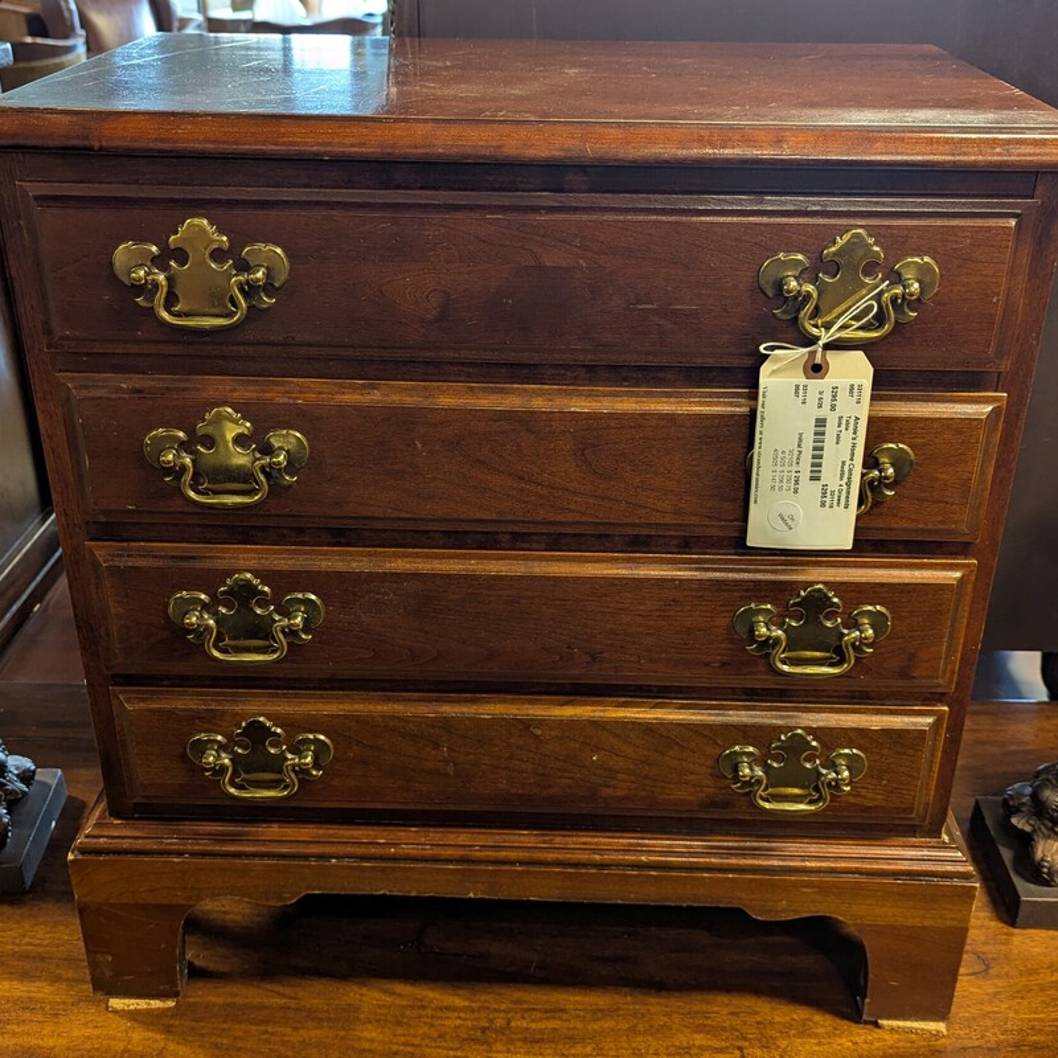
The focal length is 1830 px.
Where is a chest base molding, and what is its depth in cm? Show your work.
Pixel: (520, 864)
Edges: (70, 870), (970, 903)
Apparent span = √((970 − 70)² + (903 − 870)²) = 901 px
True span ≈ 60.8 cm
Depth = focal length × true span ÷ apparent span = 1830 × 60.8 ÷ 901 = 123.5 cm
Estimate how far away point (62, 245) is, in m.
1.068
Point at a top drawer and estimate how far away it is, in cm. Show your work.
Pixel: (524, 271)
Edges: (40, 263), (1016, 279)
Apparent span = √((1016 − 40)² + (279 − 263)²) = 976 px
True span ≈ 57.0 cm
Depth = focal length × true span ÷ apparent span = 1830 × 57.0 ÷ 976 = 106.9 cm
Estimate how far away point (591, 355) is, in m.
1.094
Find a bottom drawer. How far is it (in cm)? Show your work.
Pixel: (529, 755)
Edges: (126, 749), (933, 769)
Apparent span = √((933 − 126)² + (769 − 749)²) = 807 px
True span ≈ 53.2 cm
Depth = focal length × true span ÷ apparent span = 1830 × 53.2 ÷ 807 = 120.6 cm
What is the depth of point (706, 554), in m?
1.149
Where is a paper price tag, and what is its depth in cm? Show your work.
Pixel: (810, 452)
Edges: (794, 548), (828, 349)
Apparent span = √((828 − 794)² + (548 − 349)²) = 202 px
True span ≈ 12.1 cm
Depth = focal length × true span ÷ apparent span = 1830 × 12.1 ÷ 202 = 109.6 cm
